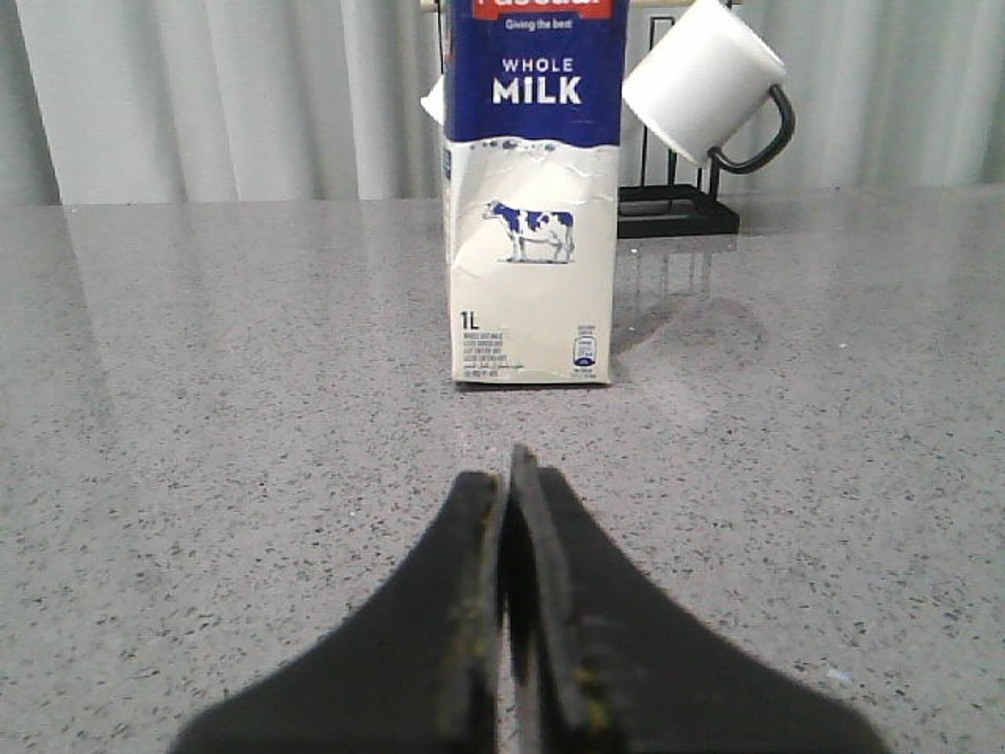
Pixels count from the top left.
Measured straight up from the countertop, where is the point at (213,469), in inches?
The point at (213,469) is 0.0 inches above the countertop.
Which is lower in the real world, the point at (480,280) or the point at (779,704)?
The one that's lower is the point at (480,280).
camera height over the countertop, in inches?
The camera is 6.2 inches above the countertop.
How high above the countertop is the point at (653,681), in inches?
Measured up from the countertop, the point at (653,681) is at 4.2 inches.
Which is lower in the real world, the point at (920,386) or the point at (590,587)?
The one that's lower is the point at (920,386).
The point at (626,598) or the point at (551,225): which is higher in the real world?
Of the point at (626,598) and the point at (551,225), the point at (626,598) is higher.
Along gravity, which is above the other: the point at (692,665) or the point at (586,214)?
The one that's higher is the point at (692,665).
